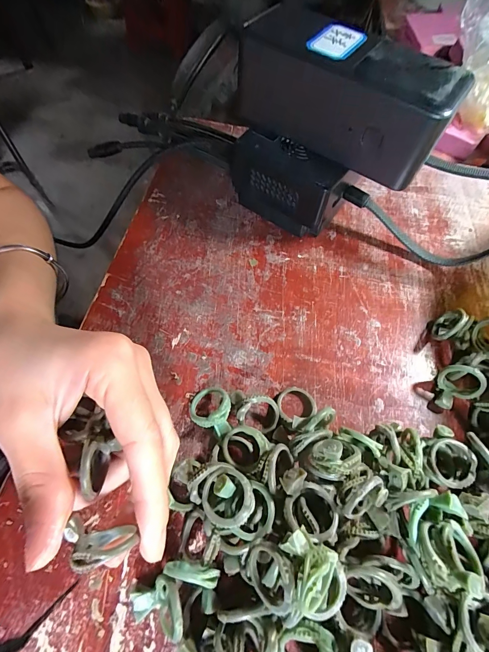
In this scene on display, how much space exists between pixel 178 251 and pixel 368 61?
0.518 ft

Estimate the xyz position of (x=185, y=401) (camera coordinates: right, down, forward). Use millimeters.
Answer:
(-34, 44, 184)

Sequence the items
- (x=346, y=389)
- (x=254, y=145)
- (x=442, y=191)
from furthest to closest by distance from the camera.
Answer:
(x=442, y=191)
(x=254, y=145)
(x=346, y=389)

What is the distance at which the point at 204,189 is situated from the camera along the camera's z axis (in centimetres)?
26.2

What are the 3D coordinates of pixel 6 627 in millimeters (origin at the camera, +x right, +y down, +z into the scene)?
(-103, 130, 137)

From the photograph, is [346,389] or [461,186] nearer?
[346,389]

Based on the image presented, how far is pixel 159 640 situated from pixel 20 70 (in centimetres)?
270.6

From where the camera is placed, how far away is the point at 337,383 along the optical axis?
0.194 metres

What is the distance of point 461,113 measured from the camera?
0.315 meters

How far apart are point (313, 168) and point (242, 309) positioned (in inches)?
4.09

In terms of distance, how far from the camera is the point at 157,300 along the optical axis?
213mm

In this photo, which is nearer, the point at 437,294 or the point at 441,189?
the point at 437,294

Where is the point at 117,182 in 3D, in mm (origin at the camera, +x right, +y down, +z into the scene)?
(-555, -627, 1380)

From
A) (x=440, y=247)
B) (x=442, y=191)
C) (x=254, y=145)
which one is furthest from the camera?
(x=442, y=191)

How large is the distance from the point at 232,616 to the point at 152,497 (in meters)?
0.058

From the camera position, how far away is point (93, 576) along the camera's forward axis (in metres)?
0.146

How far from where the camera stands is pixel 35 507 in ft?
0.367

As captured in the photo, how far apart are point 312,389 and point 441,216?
18.9 cm

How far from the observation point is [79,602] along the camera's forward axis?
0.142 meters

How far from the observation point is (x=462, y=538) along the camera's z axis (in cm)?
14.2

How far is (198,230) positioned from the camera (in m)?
0.242

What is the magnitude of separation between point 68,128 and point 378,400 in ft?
7.196

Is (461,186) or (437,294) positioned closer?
(437,294)
